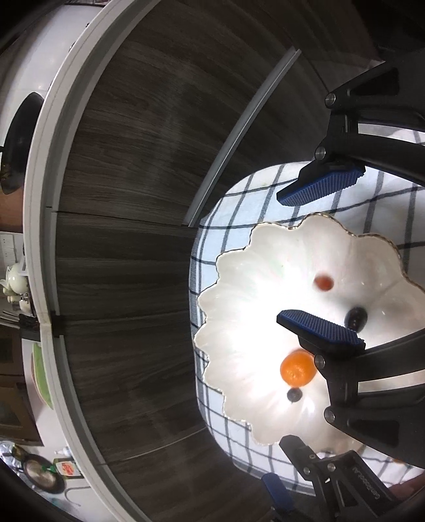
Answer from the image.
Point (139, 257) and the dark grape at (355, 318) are 49 cm apart.
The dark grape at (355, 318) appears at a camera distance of 16 cm.
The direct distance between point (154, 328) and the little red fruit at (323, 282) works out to 63 cm.
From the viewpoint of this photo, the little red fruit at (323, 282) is 21 cm away.
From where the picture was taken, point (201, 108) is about 32 cm away.
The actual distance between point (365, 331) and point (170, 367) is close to 59 cm.
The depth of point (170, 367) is 57 cm.
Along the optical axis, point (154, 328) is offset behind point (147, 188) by 28 cm.
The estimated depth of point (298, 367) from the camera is 19 cm.
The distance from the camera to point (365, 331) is 17 cm.
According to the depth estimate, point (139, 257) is 50 cm from the camera.
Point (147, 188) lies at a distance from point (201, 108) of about 21 cm.
